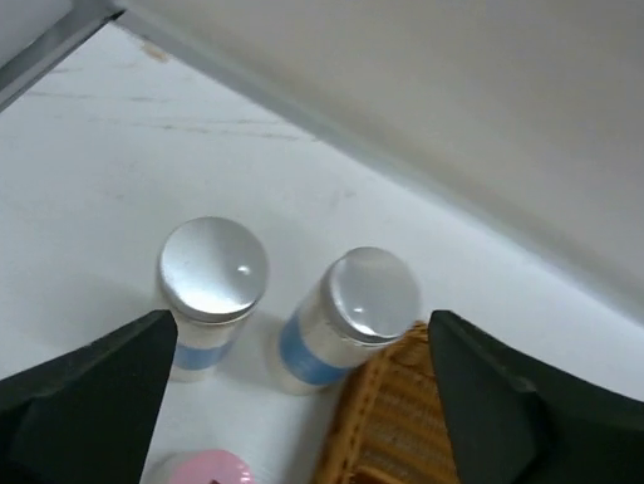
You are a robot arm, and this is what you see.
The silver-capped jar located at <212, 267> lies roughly 0.118 m from the fingertips.
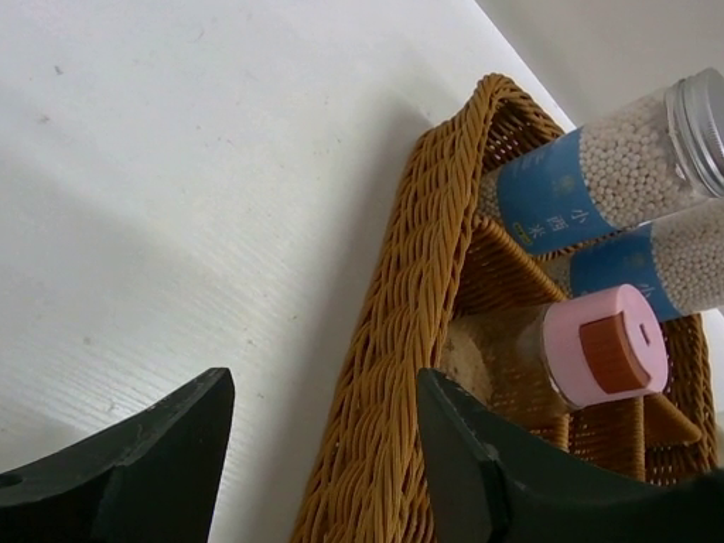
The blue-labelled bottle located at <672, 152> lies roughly 0.204 m from the fingertips.
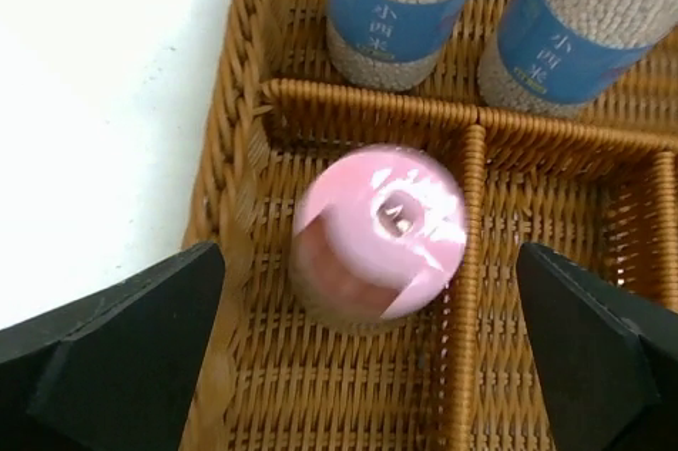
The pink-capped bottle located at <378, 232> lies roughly 0.009 m from the fingertips.
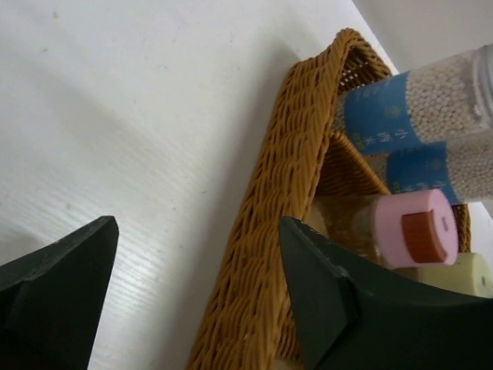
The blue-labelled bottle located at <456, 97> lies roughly 0.207 m from the fingertips.
